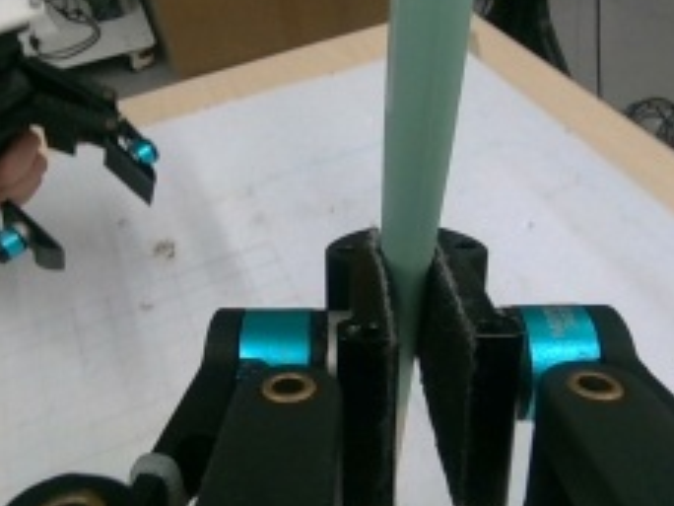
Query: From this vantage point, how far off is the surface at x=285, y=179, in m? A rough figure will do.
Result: 0.52 metres from the camera.
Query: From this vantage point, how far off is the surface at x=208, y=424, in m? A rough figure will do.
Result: 0.07 metres from the camera.
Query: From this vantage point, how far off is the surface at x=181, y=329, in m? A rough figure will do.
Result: 0.41 metres from the camera.
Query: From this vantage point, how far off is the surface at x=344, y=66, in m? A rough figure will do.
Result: 0.67 metres from the camera.
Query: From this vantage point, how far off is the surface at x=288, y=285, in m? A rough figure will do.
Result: 0.43 metres from the camera.
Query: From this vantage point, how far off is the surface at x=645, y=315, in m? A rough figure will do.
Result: 0.39 metres from the camera.
